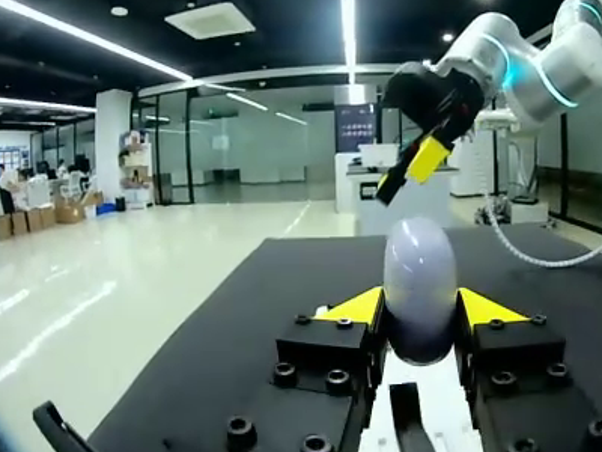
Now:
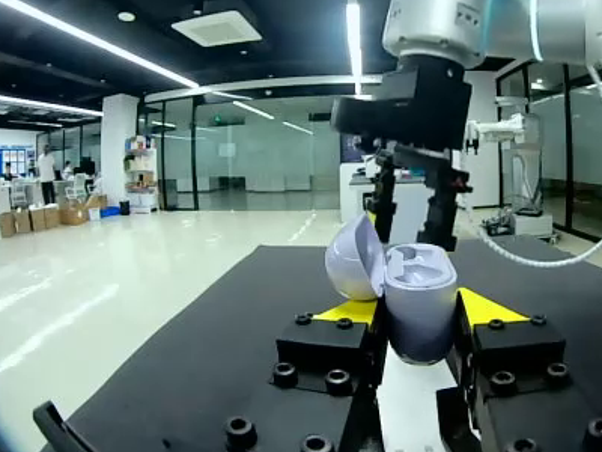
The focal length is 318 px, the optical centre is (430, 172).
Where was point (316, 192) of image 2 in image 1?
[311, 182]
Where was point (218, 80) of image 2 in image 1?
[212, 72]
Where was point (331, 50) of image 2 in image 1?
[326, 40]
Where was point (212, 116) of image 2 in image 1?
[206, 109]
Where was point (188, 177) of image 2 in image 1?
[183, 170]
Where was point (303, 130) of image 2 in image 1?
[297, 120]
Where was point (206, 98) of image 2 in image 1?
[200, 91]
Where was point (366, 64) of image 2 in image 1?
[360, 53]
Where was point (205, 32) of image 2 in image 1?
[199, 24]
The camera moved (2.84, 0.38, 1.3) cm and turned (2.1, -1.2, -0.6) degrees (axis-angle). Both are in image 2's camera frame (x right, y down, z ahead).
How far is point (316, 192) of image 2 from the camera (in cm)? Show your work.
Match in image 1: (311, 182)
Lens distortion: small
Corrected for the turn = (311, 182) rotated by (-2.1, 1.2, 0.6) degrees = (318, 192)
Shift in x = 318 - 316 = 2 px, too small to triangulate
Estimated depth: about 488.7 cm
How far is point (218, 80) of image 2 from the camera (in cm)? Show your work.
Match in image 1: (212, 72)
Lens distortion: too large to triangulate
Estimated depth: about 443.7 cm
